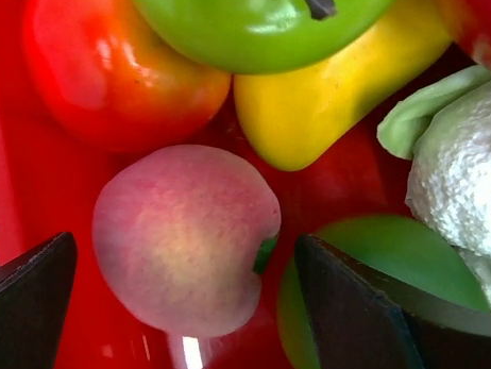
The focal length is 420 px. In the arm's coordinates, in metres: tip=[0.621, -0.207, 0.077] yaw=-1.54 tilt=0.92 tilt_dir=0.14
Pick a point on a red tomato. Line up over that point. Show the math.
Red tomato: at (111, 82)
Where the gripper would land: (188, 246)
Offset right in the picture ≈ -0.024 m
Offset up in the picture ≈ 0.056 m
Picture right, in the arm's axes = (cos(yaw), sin(yaw)) = (cos(-1.54), sin(-1.54)) = (0.031, -1.000)
Picture up, in the arm's axes = (-sin(yaw), cos(yaw)) = (1.000, 0.031)
Move = offset right × picture right + offset up × picture up = -0.024 × (0.031, -1.000) + 0.056 × (1.000, 0.031) = (0.055, 0.026) m
Target = tip + move = (0.621, -0.207) + (0.055, 0.026) = (0.676, -0.181) m
Distance to move = √(0.055² + 0.026²) = 0.061 m
Lined up before the move (within 0.02 m)? 0.061 ≥ 0.02, so no
